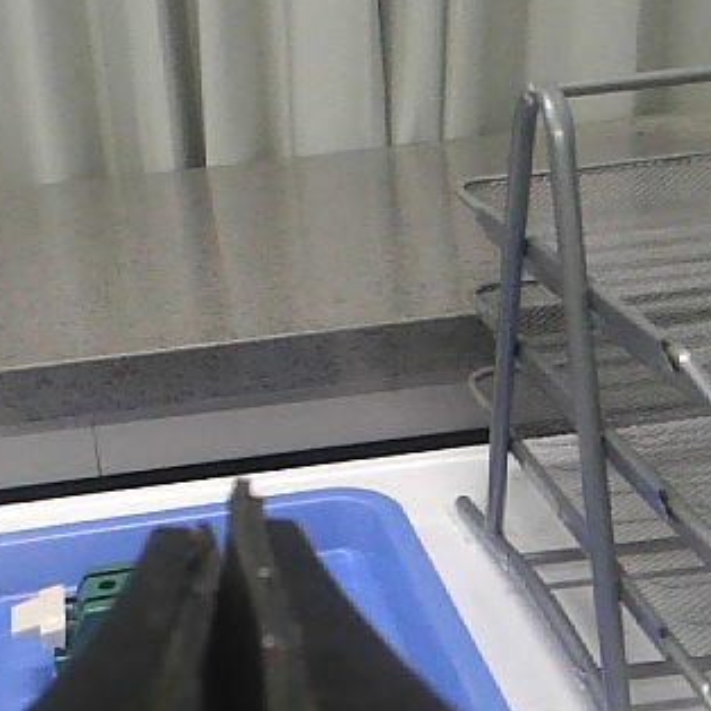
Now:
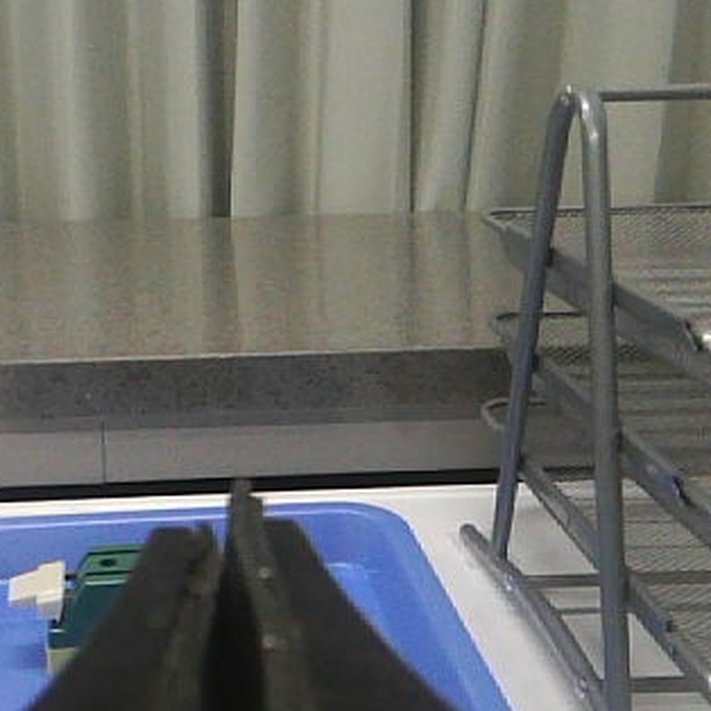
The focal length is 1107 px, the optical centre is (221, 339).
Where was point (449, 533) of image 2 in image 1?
[445, 505]
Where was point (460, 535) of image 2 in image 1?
[456, 508]
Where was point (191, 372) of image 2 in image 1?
[176, 363]
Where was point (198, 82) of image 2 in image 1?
[161, 35]
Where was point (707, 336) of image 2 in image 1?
[683, 357]
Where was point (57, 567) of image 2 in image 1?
[58, 591]
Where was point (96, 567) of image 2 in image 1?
[96, 590]
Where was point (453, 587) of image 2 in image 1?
[451, 566]
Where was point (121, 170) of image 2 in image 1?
[91, 131]
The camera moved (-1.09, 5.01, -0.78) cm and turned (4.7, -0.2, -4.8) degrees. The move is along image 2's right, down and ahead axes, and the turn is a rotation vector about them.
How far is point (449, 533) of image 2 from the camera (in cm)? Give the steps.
Same point in image 1: (445, 505)
Lens distortion: small
Corrected for the turn = (445, 505) rotated by (-4.7, 0.2, 4.8) degrees = (434, 618)
Disparity in y = 618 - 533 = 85 px
Pixels from centre = 618 - 339 = 279 px
Depth = (focal length × move down - pixels from centre × move ahead) / disparity = (1107 × 5.01 - 279 × (-0.78)) / 85 = (5546.07 - (-217.62)) / 85 = 5763.69 / 85 = 67.8 cm
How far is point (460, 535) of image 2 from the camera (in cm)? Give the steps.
Same point in image 1: (456, 508)
Lens distortion: small
Corrected for the turn = (456, 508) rotated by (-4.7, 0.2, 4.8) degrees = (445, 622)
Disparity in y = 622 - 535 = 87 px
Pixels from centre = 622 - 339 = 283 px
Depth = (focal length × move down - pixels from centre × move ahead) / disparity = (1107 × 5.01 - 283 × (-0.78)) / 87 = (5546.07 - (-220.74)) / 87 = 5766.81 / 87 = 66.3 cm
